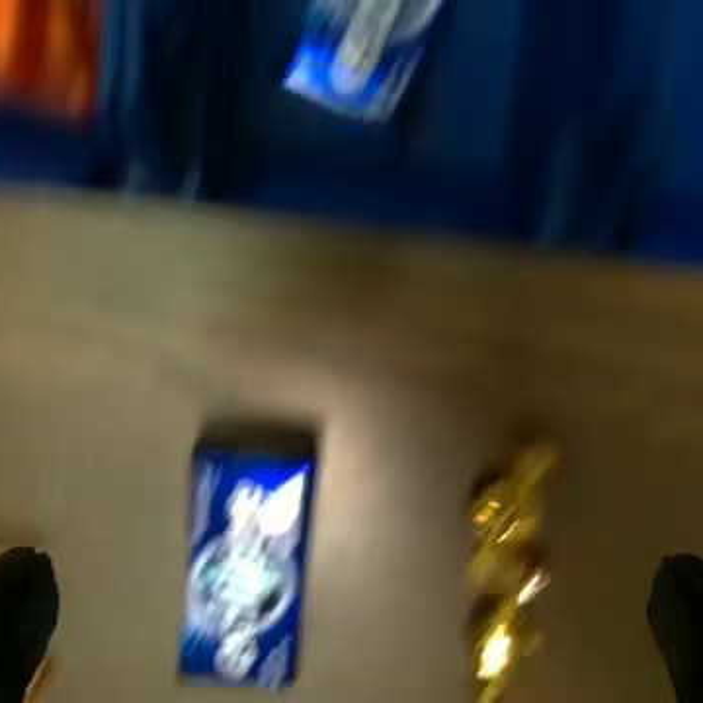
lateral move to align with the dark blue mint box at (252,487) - left 33 mm
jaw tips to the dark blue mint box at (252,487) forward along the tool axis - 72 mm
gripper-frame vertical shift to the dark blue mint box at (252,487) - down 47 mm
